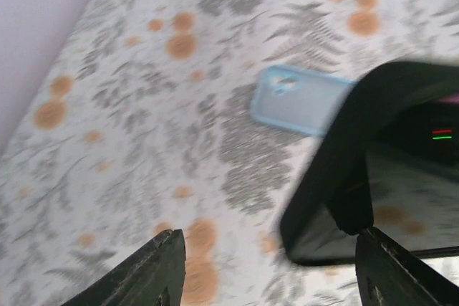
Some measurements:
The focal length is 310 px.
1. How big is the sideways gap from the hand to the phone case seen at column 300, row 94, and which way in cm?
3.9 to the right
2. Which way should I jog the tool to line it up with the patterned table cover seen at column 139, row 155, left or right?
left
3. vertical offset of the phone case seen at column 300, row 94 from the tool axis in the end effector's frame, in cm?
4.3 down
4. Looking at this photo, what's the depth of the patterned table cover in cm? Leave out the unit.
34.9
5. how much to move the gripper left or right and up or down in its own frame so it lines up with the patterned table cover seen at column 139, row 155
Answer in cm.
14.4 to the left and 9.9 down
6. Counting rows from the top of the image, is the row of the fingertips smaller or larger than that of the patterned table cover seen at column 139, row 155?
larger
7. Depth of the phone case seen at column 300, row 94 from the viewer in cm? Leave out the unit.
36.7
